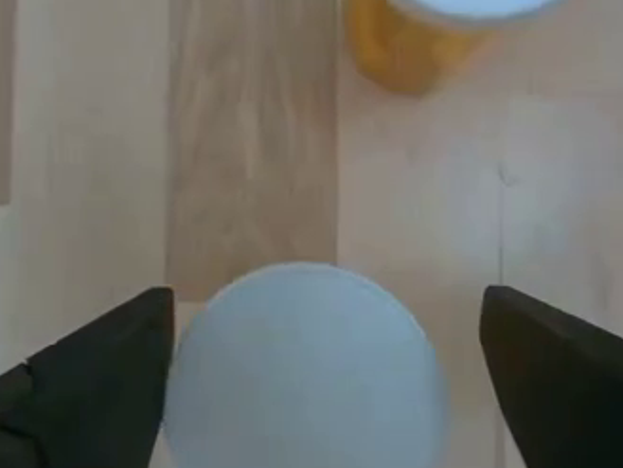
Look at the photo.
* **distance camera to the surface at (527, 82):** 0.17 m
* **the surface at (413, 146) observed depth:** 0.17 m
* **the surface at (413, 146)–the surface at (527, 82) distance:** 0.04 m
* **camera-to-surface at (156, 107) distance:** 0.17 m
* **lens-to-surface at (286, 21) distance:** 0.17 m
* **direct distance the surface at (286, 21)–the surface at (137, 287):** 0.08 m
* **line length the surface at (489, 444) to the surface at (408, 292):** 0.04 m
